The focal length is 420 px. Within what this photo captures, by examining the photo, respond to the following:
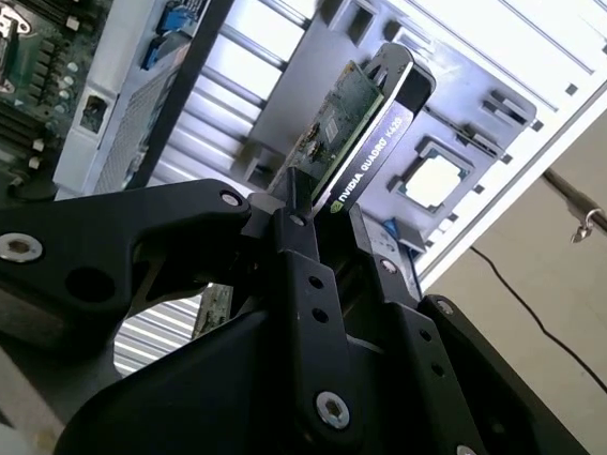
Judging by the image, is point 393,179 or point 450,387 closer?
point 450,387

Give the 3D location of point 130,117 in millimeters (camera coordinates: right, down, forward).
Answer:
(-108, -69, 261)

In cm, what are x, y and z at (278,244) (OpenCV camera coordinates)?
(-0.6, 0.4, 10.1)

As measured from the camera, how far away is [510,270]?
5.018 feet

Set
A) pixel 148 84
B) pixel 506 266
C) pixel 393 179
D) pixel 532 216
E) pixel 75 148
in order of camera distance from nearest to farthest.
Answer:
pixel 75 148, pixel 148 84, pixel 393 179, pixel 532 216, pixel 506 266

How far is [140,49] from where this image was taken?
207mm

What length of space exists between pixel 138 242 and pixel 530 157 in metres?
0.424

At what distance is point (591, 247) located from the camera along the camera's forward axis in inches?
58.62

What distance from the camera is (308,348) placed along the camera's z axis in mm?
72

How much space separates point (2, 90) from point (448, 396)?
42.3 centimetres

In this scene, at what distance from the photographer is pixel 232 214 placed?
101mm

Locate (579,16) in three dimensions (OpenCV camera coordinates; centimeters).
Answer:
(23.0, -17.6, 34.6)

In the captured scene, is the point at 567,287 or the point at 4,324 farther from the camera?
the point at 567,287

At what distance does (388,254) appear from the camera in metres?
0.130

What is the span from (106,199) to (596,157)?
1.541 m

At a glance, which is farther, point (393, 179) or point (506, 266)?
point (506, 266)

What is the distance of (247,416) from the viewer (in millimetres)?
64

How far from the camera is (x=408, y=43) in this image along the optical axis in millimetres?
328

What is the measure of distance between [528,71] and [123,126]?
0.336m

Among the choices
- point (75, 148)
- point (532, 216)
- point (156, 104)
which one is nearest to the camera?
point (75, 148)

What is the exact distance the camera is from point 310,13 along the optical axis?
343 mm

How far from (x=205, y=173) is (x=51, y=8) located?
0.182 m
